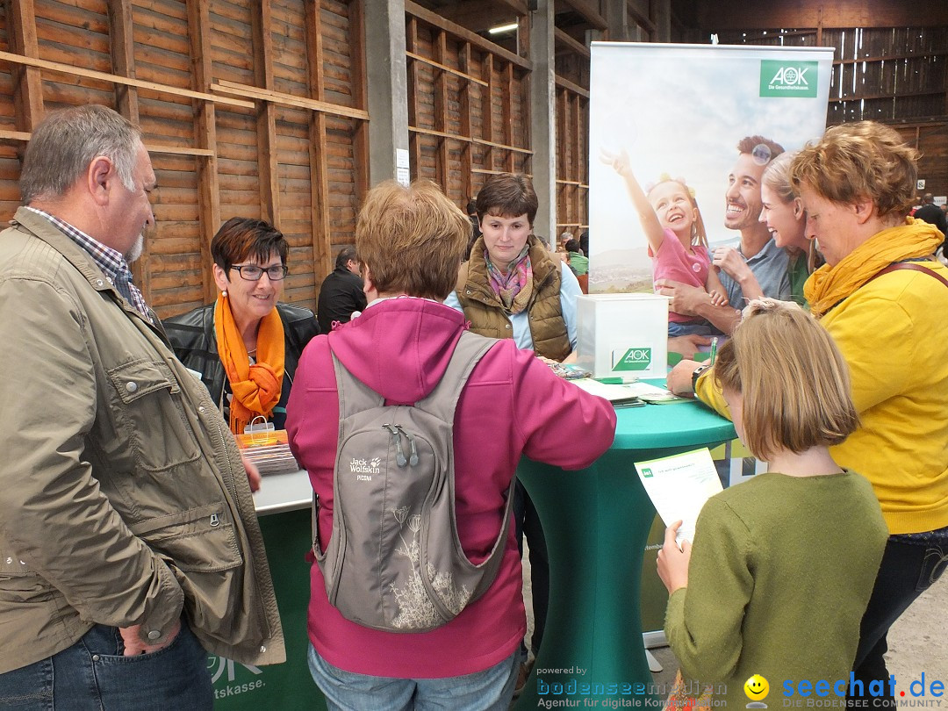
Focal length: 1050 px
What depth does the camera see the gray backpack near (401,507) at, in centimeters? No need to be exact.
160 centimeters

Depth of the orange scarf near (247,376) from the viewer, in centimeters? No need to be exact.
243 centimeters

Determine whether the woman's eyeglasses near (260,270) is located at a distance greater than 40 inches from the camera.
yes

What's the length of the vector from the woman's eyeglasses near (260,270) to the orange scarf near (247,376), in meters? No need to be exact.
0.25 meters

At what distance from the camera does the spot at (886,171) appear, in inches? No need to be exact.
72 inches

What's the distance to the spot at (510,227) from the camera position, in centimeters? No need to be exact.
257 centimeters

